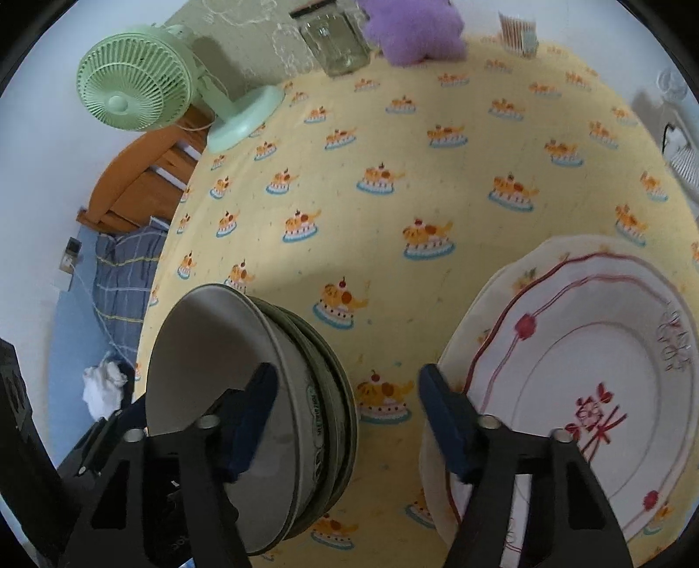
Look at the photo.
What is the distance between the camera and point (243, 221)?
I'd estimate 0.27 m.
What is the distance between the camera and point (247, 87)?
I'd estimate 0.39 m.
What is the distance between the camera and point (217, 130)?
I'd estimate 0.37 m.
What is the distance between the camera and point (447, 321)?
I'd estimate 0.16 m.
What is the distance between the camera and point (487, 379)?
I'd estimate 0.10 m.
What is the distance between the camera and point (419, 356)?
I'd estimate 0.16 m.
